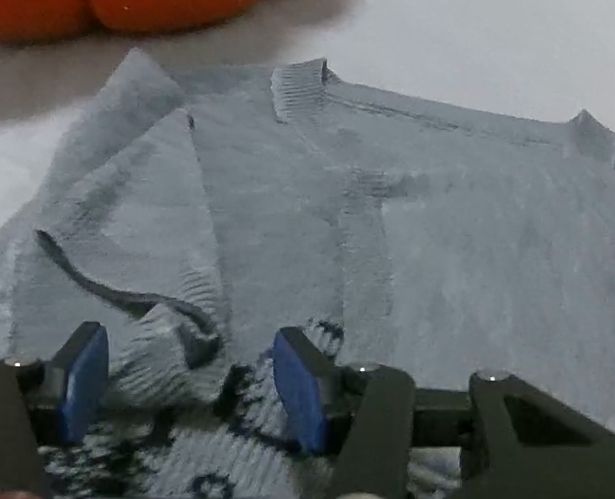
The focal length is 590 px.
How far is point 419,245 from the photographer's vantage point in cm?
24.0

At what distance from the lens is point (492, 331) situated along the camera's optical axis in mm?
209

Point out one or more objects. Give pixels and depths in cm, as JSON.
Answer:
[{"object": "crumpled sleeve cuff", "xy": [164, 341], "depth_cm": 18.3}, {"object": "grey sweater", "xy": [461, 225], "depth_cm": 24.9}]

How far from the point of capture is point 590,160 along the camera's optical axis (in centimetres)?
28.1

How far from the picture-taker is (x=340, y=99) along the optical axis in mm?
318

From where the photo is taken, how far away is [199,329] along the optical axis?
0.192 metres

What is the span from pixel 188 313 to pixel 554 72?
11.55 inches

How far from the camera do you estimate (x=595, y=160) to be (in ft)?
0.924

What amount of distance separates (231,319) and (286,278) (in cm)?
2.8

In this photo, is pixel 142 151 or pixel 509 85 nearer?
pixel 142 151

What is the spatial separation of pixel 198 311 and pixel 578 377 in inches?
5.43

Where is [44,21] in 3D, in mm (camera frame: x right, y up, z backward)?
(-177, 157, -356)

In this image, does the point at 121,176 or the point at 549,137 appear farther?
the point at 549,137

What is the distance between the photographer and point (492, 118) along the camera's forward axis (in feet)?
1.011

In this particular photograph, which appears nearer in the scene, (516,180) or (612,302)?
(612,302)

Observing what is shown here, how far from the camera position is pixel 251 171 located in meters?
0.270

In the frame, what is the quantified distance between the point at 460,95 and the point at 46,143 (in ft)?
0.765

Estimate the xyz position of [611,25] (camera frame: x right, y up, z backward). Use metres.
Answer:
(0.263, 0.174, -0.424)
